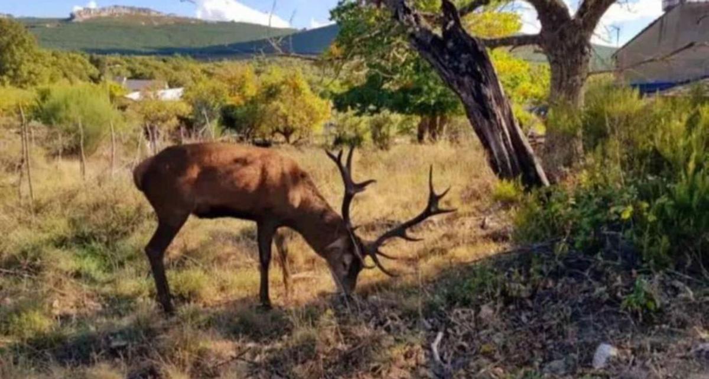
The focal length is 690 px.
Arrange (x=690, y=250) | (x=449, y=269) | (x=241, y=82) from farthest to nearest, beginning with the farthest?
(x=241, y=82), (x=449, y=269), (x=690, y=250)

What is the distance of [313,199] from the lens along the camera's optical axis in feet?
19.2

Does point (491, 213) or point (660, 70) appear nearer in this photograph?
point (491, 213)

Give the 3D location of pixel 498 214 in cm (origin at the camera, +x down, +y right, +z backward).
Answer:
(27, 150, -722)

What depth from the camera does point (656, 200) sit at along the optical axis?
4984 mm

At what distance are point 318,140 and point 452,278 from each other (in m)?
17.4

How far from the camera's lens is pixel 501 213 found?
7.20 m

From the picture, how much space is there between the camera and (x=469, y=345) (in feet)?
14.5

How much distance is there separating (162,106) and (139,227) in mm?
22699

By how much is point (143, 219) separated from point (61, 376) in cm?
350

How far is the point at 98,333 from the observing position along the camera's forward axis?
507 centimetres

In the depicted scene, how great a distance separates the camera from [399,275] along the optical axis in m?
5.83

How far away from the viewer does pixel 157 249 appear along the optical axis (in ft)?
18.1

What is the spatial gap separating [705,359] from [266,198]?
131 inches

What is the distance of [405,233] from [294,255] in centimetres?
144

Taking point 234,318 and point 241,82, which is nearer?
point 234,318

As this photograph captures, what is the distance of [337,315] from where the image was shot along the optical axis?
16.7 ft

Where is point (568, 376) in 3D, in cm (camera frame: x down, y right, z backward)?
(106, 122, -394)

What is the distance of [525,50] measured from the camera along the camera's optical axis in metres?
10.7

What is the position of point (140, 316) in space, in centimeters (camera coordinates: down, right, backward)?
(97, -163, -526)

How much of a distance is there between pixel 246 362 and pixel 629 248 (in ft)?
9.14

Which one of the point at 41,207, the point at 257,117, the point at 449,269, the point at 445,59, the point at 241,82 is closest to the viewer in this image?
the point at 449,269

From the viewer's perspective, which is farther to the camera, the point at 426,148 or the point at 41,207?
the point at 426,148
